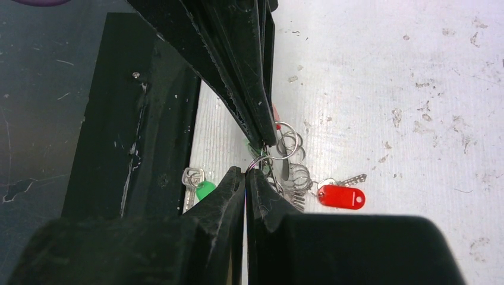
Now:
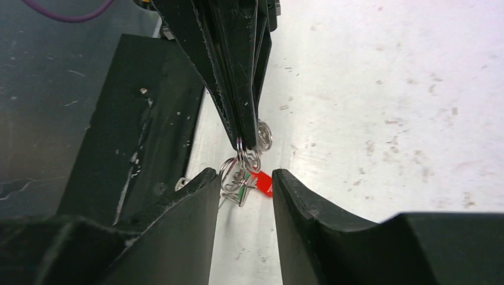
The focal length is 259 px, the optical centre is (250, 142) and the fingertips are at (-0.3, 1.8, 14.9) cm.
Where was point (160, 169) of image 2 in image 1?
[162, 159]
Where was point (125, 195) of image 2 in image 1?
[128, 189]
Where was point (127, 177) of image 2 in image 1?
[128, 171]
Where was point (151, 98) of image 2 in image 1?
[145, 83]
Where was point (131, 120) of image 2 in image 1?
[126, 109]
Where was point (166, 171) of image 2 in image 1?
[168, 161]
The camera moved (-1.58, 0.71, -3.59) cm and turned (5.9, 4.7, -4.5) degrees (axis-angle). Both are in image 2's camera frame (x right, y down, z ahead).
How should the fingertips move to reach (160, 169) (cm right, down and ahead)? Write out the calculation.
Match in image 1: (162, 159)
Lens distortion: small
Corrected for the turn = (162, 159) rotated by (-5.9, -4.7, 4.5) degrees = (134, 179)
Parallax in x = 134 - 160 = -26 px
Pixels from centre = 134 - 250 = -116 px
Depth = (focal length * move right - pixels from centre * move ahead) / parallax = (259 * (-1.58) - (-116) * (-3.59)) / (-26) = (-409.22 - 416.44) / (-26) = -825.66 / (-26) = 31.8 cm
Right of the camera = (x - centre x) * depth / focal length = (160 - 250) * 31.8 / 259 = -11.1 cm
Down from the camera = (y - centre y) * depth / focal length = (169 - 142) * 31.8 / 259 = 3.3 cm
Offset = (right, down, depth) - fingertips = (-11.1, 3.3, 31.8) - (-0.3, 1.8, 14.9) = (-10.8, 1.5, 16.9) cm
Between the fingers? no
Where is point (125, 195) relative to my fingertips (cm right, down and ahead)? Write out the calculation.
Match in image 1: (128, 189)
Lens distortion: small
Corrected for the turn = (128, 189) rotated by (-5.9, -4.7, 4.5) degrees = (93, 209)
Parallax in x = 93 - 125 = -32 px
Pixels from centre = 93 - 250 = -157 px
Depth = (focal length * move right - pixels from centre * move ahead) / parallax = (259 * (-1.58) - (-157) * (-3.59)) / (-32) = (-409.22 - 563.63) / (-32) = -972.85 / (-32) = 30.4 cm
Right of the camera = (x - centre x) * depth / focal length = (125 - 250) * 30.4 / 259 = -14.7 cm
Down from the camera = (y - centre y) * depth / focal length = (195 - 142) * 30.4 / 259 = 6.2 cm
Offset = (right, down, depth) - fingertips = (-14.7, 6.2, 30.4) - (-0.3, 1.8, 14.9) = (-14.4, 4.4, 15.5) cm
Between the fingers? no
